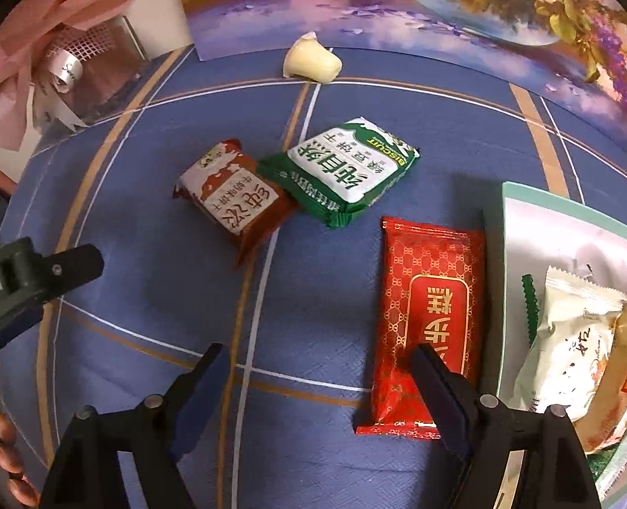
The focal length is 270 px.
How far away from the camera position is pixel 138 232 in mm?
168

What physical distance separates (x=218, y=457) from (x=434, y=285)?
15.2 cm

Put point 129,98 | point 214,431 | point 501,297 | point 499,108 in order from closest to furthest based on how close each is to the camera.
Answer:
point 501,297 → point 214,431 → point 499,108 → point 129,98

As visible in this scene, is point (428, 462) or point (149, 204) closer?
point (428, 462)

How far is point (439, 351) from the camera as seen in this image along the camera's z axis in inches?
4.39

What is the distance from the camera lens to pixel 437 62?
0.645 ft

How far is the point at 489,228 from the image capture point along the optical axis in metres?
0.126

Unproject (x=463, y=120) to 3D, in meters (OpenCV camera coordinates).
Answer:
(0.116, -0.107, 0.167)

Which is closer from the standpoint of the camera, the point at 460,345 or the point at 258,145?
the point at 460,345

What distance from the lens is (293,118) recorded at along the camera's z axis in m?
0.182

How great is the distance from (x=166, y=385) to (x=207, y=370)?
0.079 m

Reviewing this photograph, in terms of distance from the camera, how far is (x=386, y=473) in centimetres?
10.2

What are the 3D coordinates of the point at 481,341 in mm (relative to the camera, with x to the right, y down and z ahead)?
(84, 42, 110)

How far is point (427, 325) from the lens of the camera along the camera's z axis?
117mm

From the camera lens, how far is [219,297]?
14.4 cm

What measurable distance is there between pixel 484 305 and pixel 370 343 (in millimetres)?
63

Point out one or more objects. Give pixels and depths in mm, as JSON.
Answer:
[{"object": "red packet", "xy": [433, 297], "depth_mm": 121}, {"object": "box", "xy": [532, 227], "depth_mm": 128}]

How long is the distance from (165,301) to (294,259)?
86 mm
